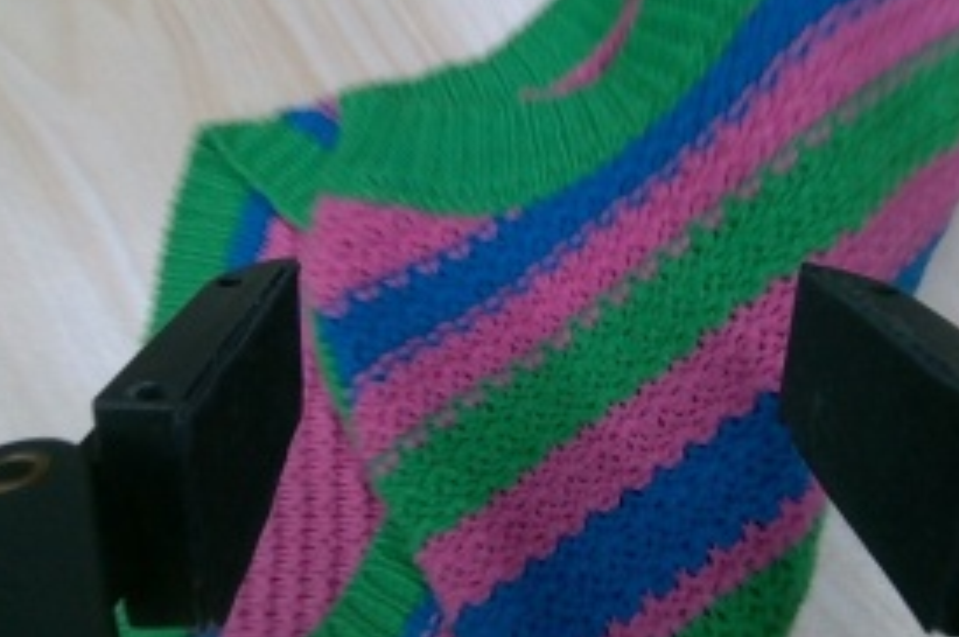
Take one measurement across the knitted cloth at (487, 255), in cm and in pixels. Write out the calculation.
Actual size ~ 15.6 cm
Edge pixels: (166, 252), (926, 261)
Apparent size = sqrt((926 - 166)**2 + (261 - 252)**2) = 760 px
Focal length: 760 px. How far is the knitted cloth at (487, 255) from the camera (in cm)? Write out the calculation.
Distance = focal length * actual size / apparent size = 760 * 15.6 / 760 = 15.6 cm
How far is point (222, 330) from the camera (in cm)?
8.0
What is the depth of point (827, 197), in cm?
13.5
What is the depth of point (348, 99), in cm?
17.9
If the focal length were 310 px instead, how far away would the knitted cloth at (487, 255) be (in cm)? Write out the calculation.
Distance = focal length * actual size / apparent size = 310 * 15.6 / 760 = 6.4 cm
